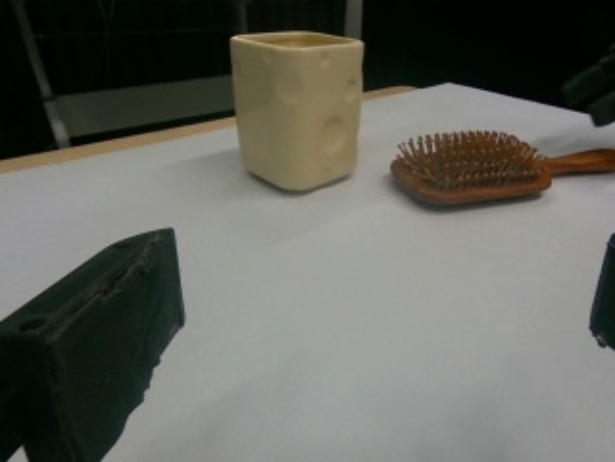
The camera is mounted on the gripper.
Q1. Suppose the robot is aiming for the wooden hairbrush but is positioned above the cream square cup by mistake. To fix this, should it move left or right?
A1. right

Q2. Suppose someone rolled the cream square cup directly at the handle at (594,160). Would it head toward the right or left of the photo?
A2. right

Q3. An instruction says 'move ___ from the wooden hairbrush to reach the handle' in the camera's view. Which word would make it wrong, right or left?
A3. left

